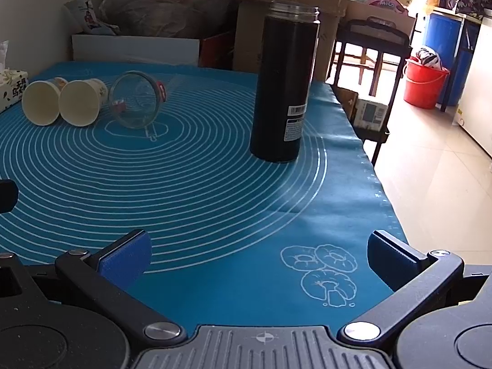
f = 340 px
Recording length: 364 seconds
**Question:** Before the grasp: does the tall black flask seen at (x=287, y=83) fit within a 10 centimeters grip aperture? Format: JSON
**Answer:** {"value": true}

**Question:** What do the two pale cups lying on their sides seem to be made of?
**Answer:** They seem to be made of paper.

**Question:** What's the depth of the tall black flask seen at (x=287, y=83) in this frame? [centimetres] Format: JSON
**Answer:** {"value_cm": 37.0}

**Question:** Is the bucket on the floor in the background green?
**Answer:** No, it's red.

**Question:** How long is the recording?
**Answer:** The recording is 364 seconds long.

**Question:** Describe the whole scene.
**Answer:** A gripper reaches over a table with a blue cover printed with pale curved lines and doughnut-like drawings. A tall black bottle stands on it, with two pale cups and a clear container lying on their sides to the left. Behind the table are boxes, a stool and a bright tiled floor with a bucket.

